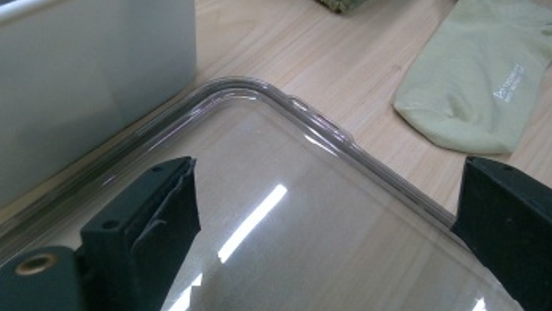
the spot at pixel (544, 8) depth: 26 centimeters
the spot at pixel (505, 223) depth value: 7 centimeters
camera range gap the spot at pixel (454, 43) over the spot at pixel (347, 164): 6 centimeters
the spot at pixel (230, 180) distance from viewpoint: 16 centimeters
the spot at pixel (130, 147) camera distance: 16 centimeters
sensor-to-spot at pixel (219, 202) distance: 15 centimeters
